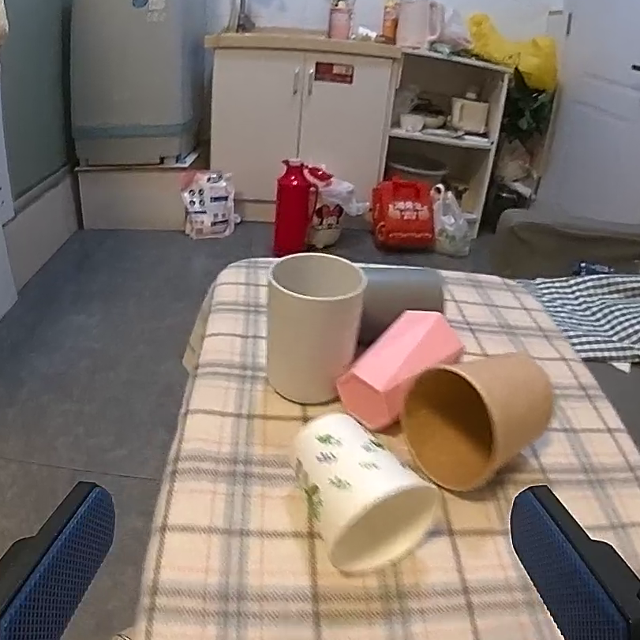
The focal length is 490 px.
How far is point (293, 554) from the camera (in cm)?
27.5
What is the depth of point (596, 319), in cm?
89.5
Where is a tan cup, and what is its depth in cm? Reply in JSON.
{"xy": [476, 432], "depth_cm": 36.3}
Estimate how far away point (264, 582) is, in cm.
25.8
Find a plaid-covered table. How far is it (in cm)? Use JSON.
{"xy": [330, 639], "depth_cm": 23.1}
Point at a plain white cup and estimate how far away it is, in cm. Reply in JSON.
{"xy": [314, 335], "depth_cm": 34.2}
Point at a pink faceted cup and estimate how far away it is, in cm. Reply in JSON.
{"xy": [397, 367], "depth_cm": 35.0}
